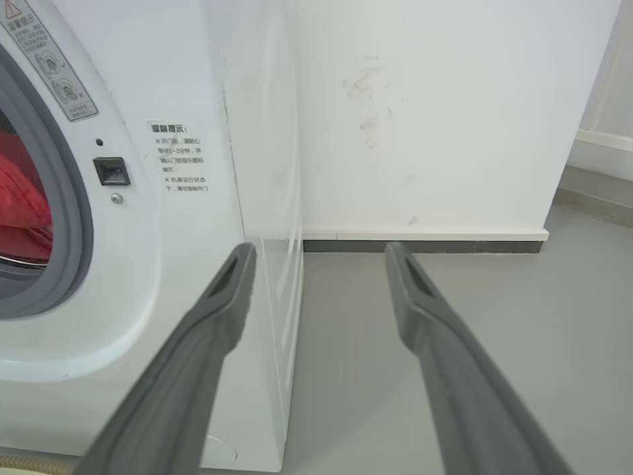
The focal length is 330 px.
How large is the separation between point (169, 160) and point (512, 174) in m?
0.86

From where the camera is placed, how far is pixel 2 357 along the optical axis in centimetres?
38.4

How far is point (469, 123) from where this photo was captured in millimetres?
770

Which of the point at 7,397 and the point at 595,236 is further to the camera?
the point at 595,236

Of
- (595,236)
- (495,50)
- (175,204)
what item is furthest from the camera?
(595,236)

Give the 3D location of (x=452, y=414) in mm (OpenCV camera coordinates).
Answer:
(27, 36, 66)

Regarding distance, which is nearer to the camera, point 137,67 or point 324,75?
point 137,67

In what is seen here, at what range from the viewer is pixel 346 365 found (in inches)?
26.07

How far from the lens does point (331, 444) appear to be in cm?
53.3

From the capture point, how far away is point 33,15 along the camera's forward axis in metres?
0.19

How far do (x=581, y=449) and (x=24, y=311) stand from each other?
2.615 feet

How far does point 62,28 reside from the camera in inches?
7.69

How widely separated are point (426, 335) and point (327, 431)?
556mm

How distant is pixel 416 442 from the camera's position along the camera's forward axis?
1.738 feet

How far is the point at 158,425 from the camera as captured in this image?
2.22 inches

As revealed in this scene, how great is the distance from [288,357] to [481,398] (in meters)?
0.50

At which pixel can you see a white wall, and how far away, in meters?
(424, 97), 0.749 meters

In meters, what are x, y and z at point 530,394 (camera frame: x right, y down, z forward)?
(0.387, 0.284, 0.587)
